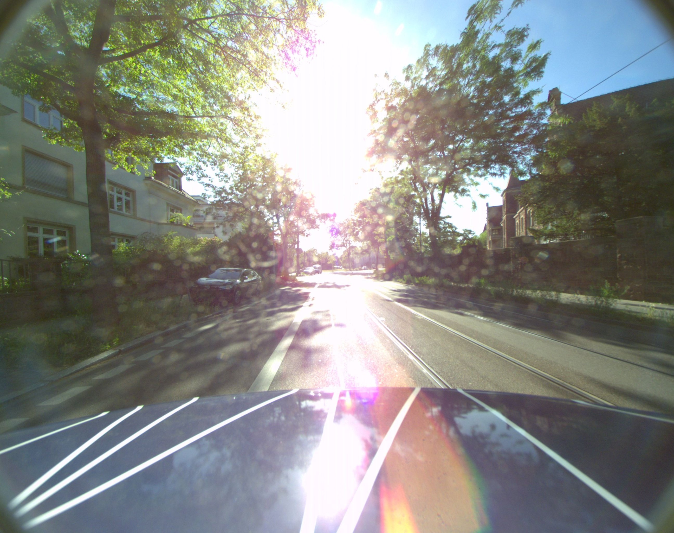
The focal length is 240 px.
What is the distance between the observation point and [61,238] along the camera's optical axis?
12.0 metres

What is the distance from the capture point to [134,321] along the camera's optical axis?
231 inches

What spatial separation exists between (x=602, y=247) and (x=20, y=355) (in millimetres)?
16191

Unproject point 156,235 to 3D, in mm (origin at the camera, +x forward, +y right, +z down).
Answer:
(18232, -14030, -2559)

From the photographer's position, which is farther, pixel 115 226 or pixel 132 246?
pixel 115 226

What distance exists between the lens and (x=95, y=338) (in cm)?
491

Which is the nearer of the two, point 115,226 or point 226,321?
point 226,321

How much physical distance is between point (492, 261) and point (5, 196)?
2299 cm

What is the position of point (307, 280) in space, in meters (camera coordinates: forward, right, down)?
(28.10, -3.70, 1.38)

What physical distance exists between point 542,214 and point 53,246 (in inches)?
1217

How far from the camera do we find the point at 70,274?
7792 mm

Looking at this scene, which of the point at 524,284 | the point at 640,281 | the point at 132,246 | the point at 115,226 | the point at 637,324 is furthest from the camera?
the point at 115,226

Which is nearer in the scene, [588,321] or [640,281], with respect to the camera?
[588,321]

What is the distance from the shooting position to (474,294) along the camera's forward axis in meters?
11.5

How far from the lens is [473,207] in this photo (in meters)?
17.6

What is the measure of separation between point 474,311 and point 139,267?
545 inches

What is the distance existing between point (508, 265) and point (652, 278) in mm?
6055

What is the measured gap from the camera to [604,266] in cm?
889

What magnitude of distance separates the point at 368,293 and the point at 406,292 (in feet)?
7.75

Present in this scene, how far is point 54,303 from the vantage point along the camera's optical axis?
23.4 ft

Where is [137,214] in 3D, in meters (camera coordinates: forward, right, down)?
(16.56, -14.03, -3.79)

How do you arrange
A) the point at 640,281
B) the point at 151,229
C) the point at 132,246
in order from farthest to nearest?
the point at 151,229 → the point at 132,246 → the point at 640,281

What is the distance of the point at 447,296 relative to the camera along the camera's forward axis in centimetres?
1232
